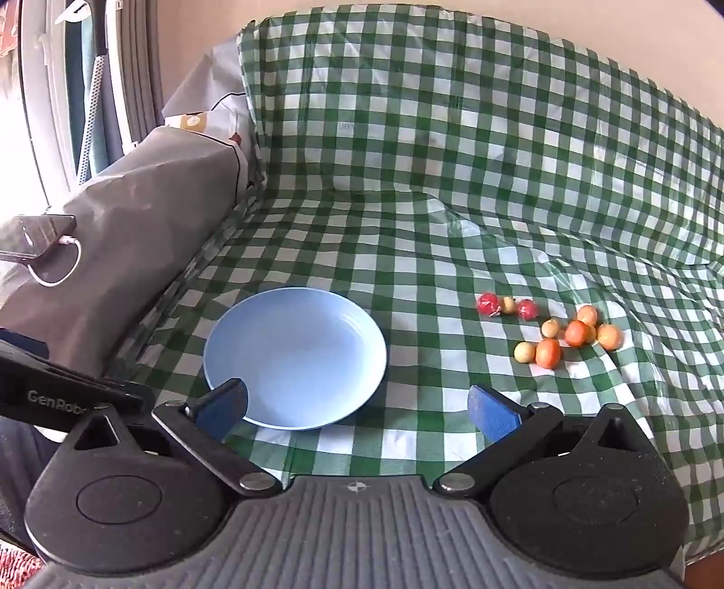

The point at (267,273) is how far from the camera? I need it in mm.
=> Approximately 482mm
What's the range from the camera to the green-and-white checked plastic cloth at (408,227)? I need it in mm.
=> Approximately 590mm
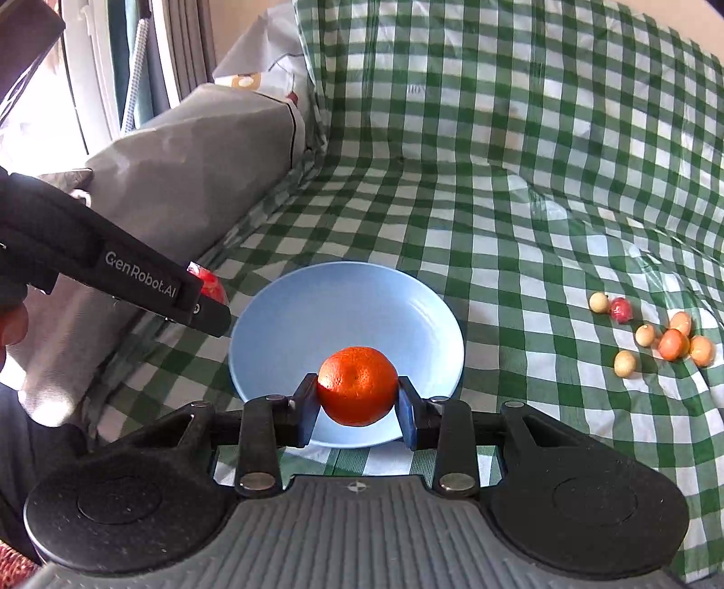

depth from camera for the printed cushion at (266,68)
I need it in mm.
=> Approximately 564mm
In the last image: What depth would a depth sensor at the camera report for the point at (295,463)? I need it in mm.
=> Approximately 226mm
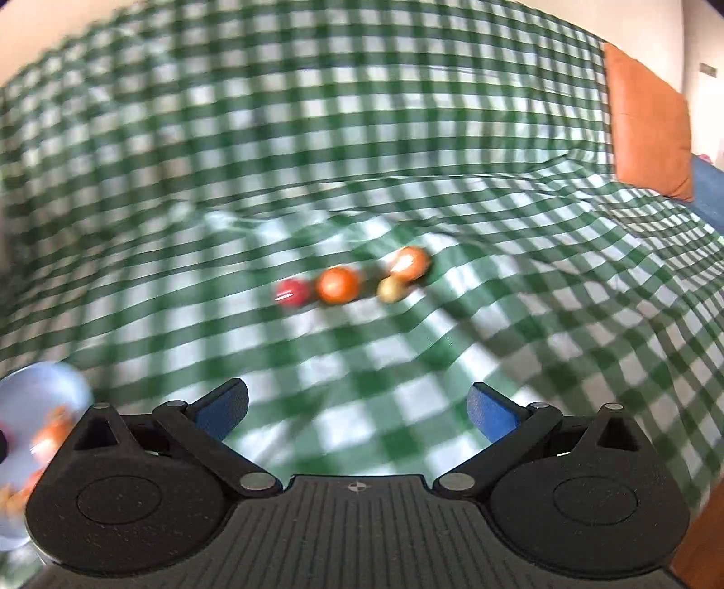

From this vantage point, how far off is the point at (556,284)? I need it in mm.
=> Approximately 337mm
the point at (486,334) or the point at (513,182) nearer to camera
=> The point at (486,334)
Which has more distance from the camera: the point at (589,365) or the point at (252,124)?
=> The point at (252,124)
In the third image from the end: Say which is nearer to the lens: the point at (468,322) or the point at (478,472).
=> The point at (478,472)
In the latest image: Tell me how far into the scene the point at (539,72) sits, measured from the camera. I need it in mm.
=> Approximately 539mm
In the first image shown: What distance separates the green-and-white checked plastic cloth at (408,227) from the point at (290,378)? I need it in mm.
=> Approximately 361mm
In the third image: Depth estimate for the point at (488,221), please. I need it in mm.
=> Approximately 469mm
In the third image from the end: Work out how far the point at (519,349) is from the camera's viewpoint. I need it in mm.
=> Approximately 386mm
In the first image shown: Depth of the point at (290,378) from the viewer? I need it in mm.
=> Approximately 350mm
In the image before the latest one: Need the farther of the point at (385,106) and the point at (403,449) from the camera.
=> The point at (385,106)
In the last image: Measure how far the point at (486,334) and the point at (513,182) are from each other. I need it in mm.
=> Approximately 413mm
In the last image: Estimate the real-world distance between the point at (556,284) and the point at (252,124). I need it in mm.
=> Approximately 499mm
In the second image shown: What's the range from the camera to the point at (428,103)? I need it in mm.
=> Approximately 512mm
